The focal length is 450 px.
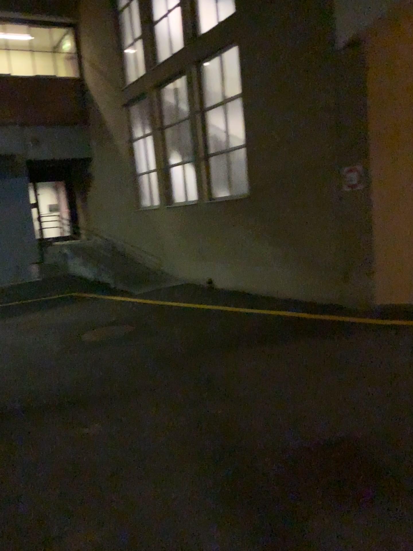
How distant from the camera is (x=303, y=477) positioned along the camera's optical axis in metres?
2.60

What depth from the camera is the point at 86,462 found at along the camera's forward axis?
301 cm

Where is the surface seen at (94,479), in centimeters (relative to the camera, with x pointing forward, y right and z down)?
(279, -68, 129)

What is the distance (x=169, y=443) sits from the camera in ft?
10.3

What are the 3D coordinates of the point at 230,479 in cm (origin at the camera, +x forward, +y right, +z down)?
(263, 14, 122)

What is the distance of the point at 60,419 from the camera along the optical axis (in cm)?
377

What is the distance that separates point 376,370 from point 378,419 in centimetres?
96

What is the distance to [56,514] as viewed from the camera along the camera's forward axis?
2480mm

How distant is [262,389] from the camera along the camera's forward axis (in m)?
3.94

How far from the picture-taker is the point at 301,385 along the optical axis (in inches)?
155

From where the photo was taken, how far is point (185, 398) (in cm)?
392

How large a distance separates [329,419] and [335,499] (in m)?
0.92

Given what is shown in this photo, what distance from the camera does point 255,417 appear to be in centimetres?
342

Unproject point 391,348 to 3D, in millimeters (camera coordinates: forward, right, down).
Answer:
(4605, 1883, 802)
